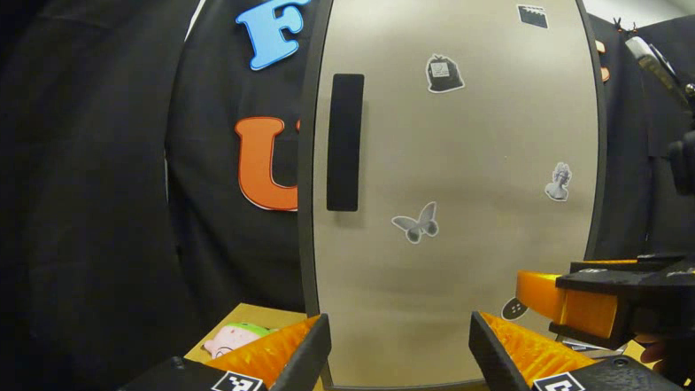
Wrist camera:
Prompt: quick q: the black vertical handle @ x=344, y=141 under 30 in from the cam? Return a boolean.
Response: true

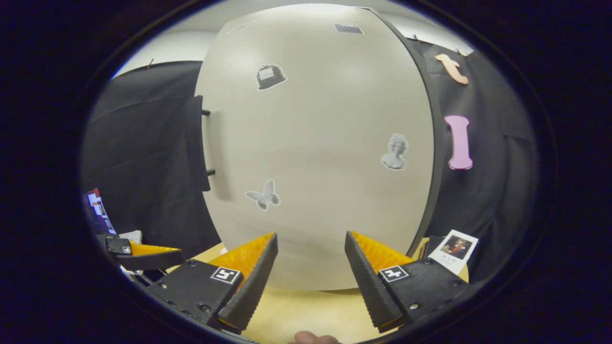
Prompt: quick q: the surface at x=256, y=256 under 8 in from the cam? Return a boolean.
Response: true

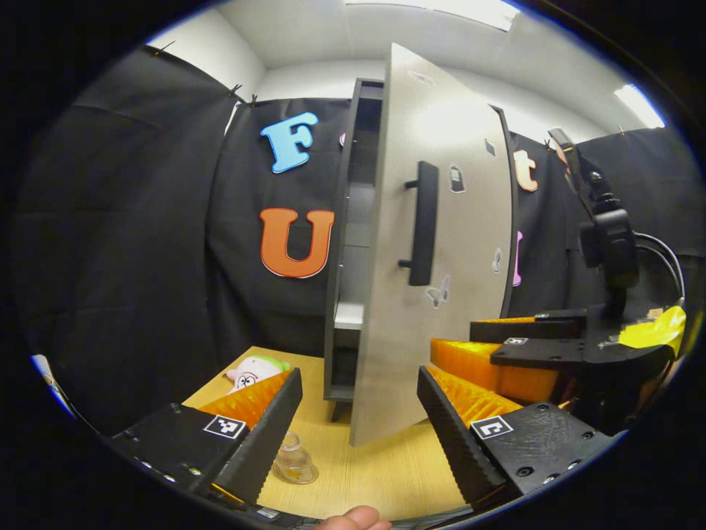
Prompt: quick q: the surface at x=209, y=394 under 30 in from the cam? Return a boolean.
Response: true

